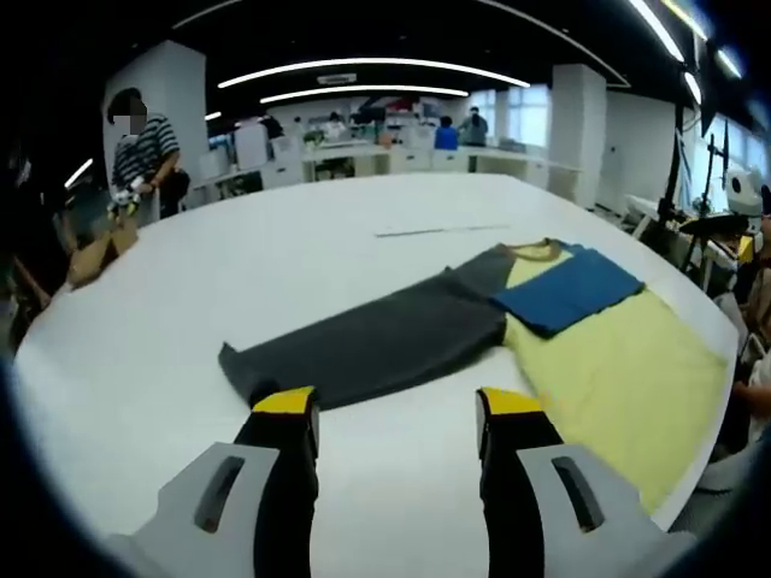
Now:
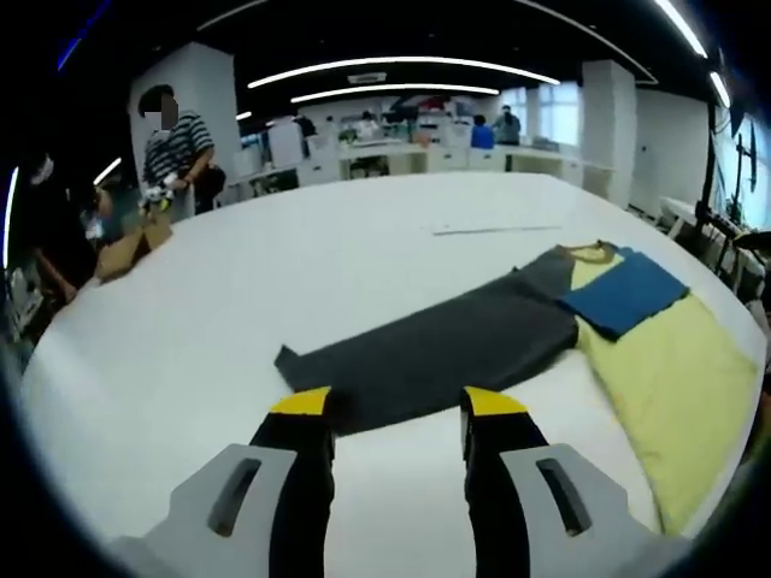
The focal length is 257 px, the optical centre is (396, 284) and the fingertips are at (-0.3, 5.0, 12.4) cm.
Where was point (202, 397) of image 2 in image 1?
[159, 395]
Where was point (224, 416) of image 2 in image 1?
[180, 415]
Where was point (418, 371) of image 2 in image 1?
[339, 367]
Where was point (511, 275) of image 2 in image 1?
[443, 274]
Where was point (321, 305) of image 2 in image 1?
[263, 304]
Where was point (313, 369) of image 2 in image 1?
[251, 364]
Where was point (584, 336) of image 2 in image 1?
[512, 333]
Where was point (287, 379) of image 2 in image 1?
[228, 374]
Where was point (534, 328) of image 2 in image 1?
[464, 326]
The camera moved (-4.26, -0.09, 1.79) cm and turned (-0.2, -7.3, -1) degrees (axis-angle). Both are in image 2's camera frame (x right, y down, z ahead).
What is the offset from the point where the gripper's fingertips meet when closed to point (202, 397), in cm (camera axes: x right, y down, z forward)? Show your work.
In image 1: (159, 395)
Lens distortion: too large to triangulate
Depth by eye ≈ 18.4 cm
Right of the camera ≈ -19.5 cm
Down from the camera ≈ 11.4 cm
From the fingertips = (right, down, depth) - fingertips = (-19.5, 11.4, 18.4) - (-0.3, 5.0, 12.4) = (-19.2, 6.4, 6.0) cm
Between the fingers? no
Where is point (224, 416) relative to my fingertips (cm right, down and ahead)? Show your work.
In image 1: (180, 415)
Lens distortion: too large to triangulate
Depth by eye ≈ 17.0 cm
Right of the camera ≈ -15.5 cm
Down from the camera ≈ 11.8 cm
From the fingertips = (right, down, depth) - fingertips = (-15.5, 11.8, 17.0) - (-0.3, 5.0, 12.4) = (-15.2, 6.8, 4.6) cm
Between the fingers? no
